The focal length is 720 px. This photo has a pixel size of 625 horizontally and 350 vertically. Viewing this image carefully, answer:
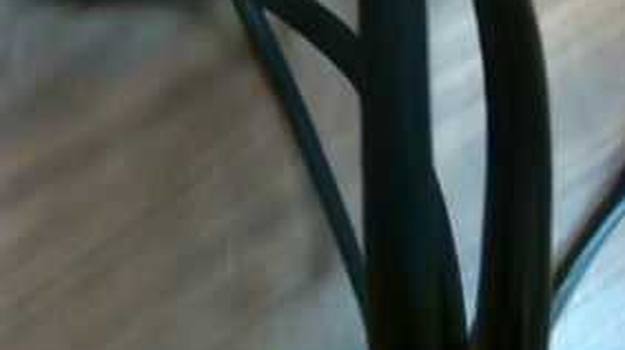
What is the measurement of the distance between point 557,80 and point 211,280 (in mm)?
84

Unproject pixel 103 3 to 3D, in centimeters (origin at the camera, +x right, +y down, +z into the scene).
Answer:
(-3.8, -3.3, 14.4)

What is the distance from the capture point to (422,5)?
145 millimetres

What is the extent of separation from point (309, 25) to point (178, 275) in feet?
0.187

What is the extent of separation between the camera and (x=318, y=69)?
0.484 ft

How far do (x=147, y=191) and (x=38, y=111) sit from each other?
2.5 centimetres

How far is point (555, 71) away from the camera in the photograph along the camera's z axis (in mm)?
150

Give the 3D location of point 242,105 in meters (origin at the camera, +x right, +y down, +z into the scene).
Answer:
(-0.013, -0.014, 0.149)

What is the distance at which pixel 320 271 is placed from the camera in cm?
15.7

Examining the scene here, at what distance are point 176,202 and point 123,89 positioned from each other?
2.4cm

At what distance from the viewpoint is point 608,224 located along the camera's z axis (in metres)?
0.158

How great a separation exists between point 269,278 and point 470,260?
0.043 metres

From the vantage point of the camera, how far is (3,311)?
0.513ft

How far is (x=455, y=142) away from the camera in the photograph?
0.152 m

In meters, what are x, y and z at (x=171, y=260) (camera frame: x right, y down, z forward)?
(-0.027, 0.017, 0.156)

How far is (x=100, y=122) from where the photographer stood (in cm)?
14.9

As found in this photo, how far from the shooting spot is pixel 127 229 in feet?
0.504

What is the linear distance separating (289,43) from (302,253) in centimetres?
4.4
